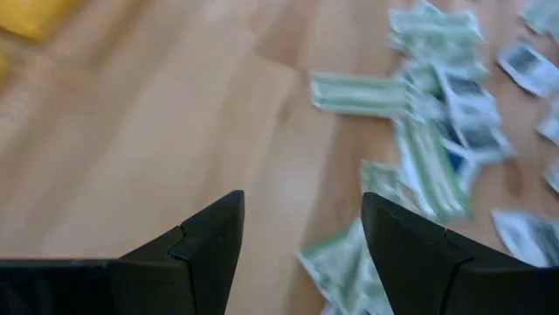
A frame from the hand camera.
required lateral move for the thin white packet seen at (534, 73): right
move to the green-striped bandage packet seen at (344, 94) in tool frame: right: 4.1cm, up: 2.6cm and forward: 13.7cm
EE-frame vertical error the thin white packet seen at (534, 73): up: 4.1cm
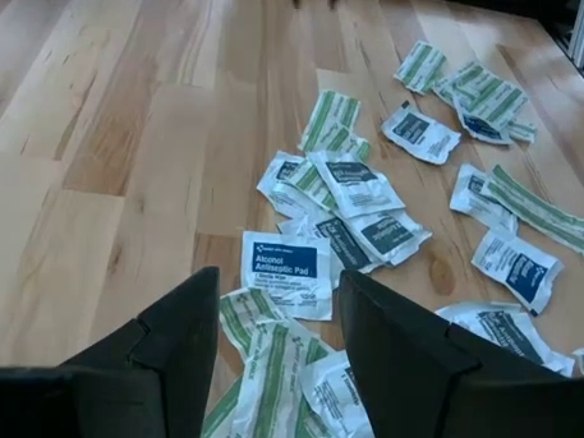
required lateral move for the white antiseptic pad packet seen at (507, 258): right
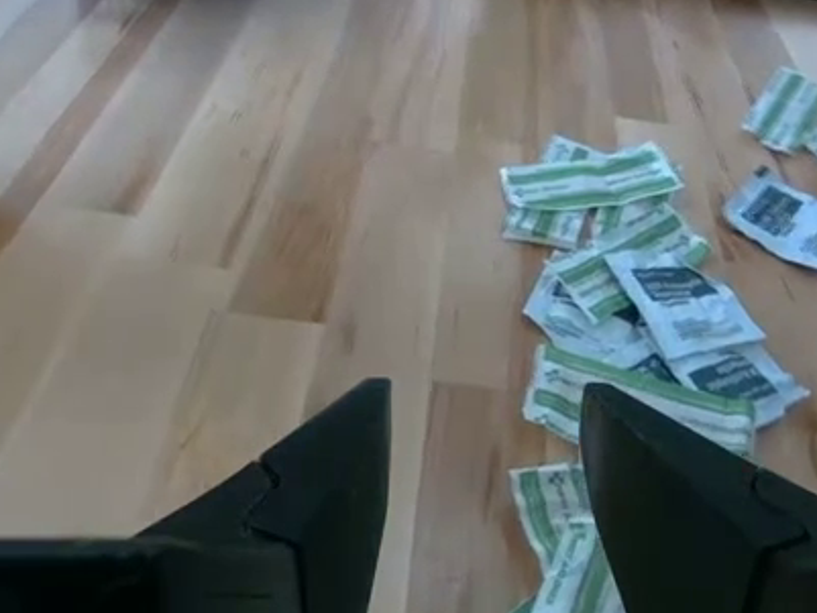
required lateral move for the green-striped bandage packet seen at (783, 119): right
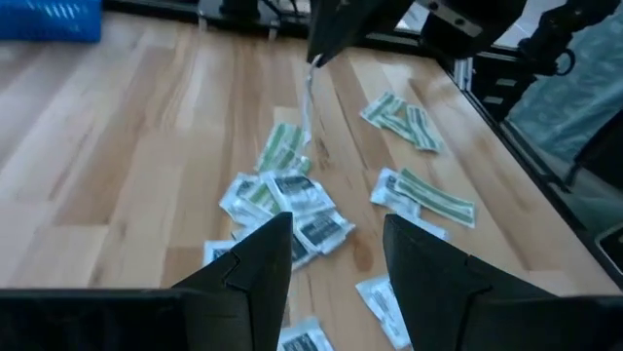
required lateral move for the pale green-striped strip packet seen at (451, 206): right
